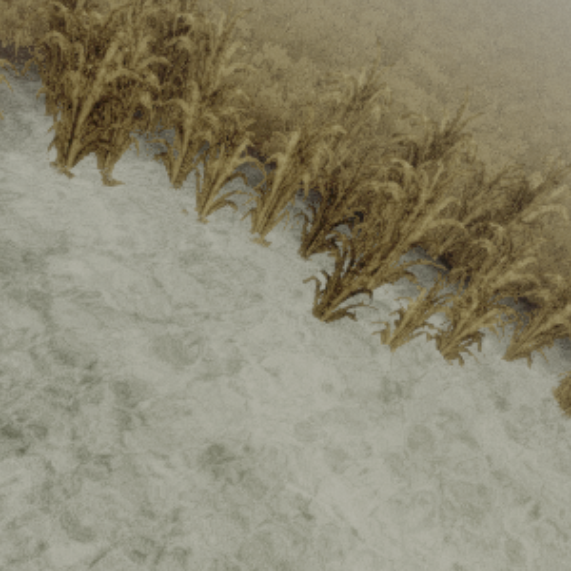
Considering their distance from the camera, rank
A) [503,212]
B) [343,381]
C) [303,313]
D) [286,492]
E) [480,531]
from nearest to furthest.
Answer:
1. [286,492]
2. [480,531]
3. [343,381]
4. [303,313]
5. [503,212]

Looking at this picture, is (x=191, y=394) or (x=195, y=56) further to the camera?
(x=195, y=56)

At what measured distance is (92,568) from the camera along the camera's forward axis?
3.97m

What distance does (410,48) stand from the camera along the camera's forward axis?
14034 millimetres

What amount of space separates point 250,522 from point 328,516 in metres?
0.71

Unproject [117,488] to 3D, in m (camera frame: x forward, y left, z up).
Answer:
(4.41, 1.25, -1.49)

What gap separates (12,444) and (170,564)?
1.41m

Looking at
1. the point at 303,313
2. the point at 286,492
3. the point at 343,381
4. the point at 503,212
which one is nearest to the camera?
the point at 286,492

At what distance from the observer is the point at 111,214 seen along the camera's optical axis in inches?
250

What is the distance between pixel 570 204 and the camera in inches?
402

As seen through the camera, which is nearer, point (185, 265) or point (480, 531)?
point (480, 531)

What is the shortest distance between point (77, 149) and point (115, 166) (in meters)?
0.72

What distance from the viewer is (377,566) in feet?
16.1

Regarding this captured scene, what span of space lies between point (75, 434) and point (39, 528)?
74cm

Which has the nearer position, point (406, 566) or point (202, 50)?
point (406, 566)

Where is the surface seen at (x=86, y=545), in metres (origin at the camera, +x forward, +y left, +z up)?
(4.05, 1.36, -1.76)

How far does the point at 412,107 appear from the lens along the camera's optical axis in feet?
34.7

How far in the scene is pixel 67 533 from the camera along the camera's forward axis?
13.3 ft

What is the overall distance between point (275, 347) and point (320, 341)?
0.58 metres

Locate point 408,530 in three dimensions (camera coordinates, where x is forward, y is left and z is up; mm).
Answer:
(5269, -1035, -2096)

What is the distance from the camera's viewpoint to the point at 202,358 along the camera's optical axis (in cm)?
558

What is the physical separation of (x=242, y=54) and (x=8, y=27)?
3.76m

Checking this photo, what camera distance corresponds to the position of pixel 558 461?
6.61m
